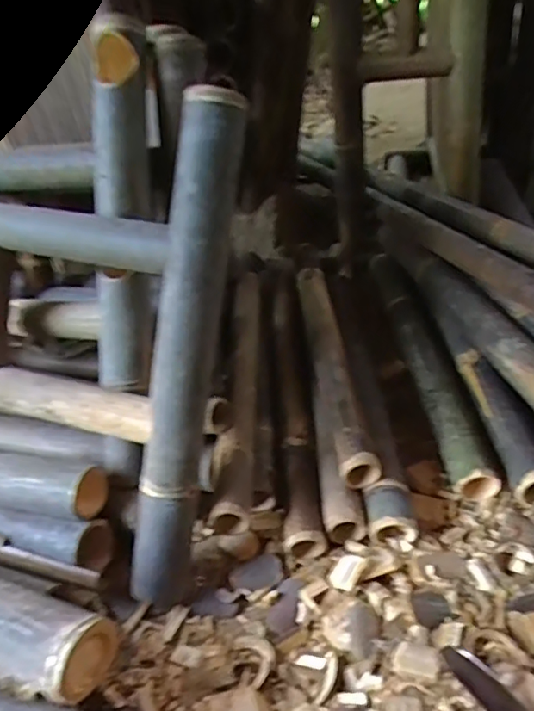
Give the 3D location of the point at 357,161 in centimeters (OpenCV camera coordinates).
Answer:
(19.2, -41.1, 115.4)

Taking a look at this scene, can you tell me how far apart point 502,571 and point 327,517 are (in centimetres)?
22.4

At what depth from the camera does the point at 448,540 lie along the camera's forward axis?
0.724 meters

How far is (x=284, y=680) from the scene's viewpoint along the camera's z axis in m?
0.617

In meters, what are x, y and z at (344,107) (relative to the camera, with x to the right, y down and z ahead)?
(0.154, -0.495, 1.087)

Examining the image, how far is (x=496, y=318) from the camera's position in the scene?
865 mm

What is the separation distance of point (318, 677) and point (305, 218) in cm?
110.1

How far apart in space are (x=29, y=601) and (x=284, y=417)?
0.435 meters

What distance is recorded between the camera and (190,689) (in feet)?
1.993

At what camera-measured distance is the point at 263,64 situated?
1.188 metres

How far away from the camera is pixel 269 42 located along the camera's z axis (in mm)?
1166

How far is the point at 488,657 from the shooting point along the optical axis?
60.2 centimetres

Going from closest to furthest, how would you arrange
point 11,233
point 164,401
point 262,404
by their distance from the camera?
point 164,401 → point 11,233 → point 262,404

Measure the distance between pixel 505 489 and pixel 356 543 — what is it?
0.229 metres

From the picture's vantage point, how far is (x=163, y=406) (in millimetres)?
661

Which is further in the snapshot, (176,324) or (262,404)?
(262,404)

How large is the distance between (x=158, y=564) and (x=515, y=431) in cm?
52.7

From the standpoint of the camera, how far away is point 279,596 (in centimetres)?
69.4

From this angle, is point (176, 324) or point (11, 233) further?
point (11, 233)

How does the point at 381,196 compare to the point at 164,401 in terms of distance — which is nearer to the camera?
the point at 164,401

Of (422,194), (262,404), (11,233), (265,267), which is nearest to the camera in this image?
(11,233)

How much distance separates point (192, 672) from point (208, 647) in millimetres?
45

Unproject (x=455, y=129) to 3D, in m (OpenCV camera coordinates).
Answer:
(0.376, -0.452, 1.089)
